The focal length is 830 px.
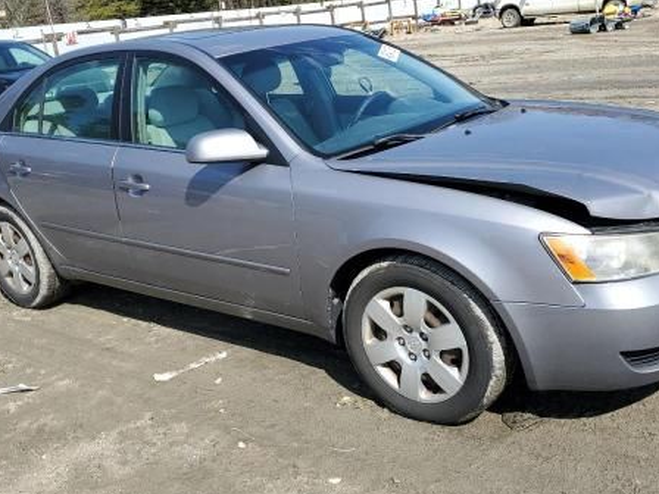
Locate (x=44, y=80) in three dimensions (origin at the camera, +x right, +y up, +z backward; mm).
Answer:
(-1714, 1006, -5022)

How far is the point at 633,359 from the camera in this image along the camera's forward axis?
2.97 meters

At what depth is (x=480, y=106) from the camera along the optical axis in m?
4.34

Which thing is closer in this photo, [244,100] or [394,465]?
[394,465]

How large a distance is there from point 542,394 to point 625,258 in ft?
3.02

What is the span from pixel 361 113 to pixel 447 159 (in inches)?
30.5

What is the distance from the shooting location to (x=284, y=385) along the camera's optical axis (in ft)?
13.0

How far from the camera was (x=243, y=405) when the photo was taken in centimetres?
383

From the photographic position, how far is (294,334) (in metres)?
4.56

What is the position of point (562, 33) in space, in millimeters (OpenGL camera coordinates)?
(7376, 6771, -26211)

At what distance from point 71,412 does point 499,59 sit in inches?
666

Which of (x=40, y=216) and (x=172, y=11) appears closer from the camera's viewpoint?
(x=40, y=216)

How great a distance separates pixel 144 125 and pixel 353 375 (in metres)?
1.66

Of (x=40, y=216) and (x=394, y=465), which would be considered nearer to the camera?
(x=394, y=465)

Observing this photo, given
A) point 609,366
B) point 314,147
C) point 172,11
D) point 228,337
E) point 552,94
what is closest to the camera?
point 609,366

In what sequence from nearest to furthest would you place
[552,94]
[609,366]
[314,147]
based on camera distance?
[609,366]
[314,147]
[552,94]

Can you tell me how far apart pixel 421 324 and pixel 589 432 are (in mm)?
781

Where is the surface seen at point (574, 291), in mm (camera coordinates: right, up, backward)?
(859, -157, -2922)

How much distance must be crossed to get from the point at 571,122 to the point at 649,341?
51.8 inches

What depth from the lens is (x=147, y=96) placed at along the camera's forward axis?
4320 mm

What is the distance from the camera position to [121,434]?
12.2ft

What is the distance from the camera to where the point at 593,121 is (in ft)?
12.7

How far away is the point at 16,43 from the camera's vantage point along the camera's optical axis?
12607 millimetres
